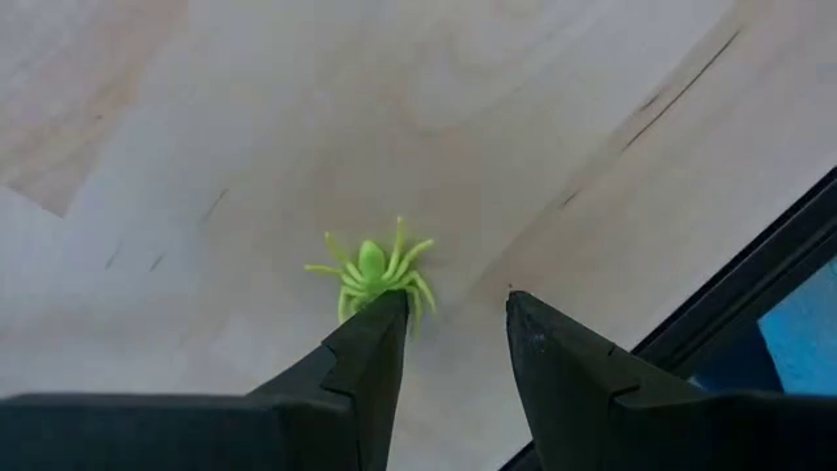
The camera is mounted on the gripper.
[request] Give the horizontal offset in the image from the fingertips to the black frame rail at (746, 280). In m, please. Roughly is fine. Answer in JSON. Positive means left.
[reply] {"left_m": -0.08}
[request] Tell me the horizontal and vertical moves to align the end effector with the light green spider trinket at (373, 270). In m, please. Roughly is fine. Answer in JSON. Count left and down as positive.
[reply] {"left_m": 0.02, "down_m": -0.01}
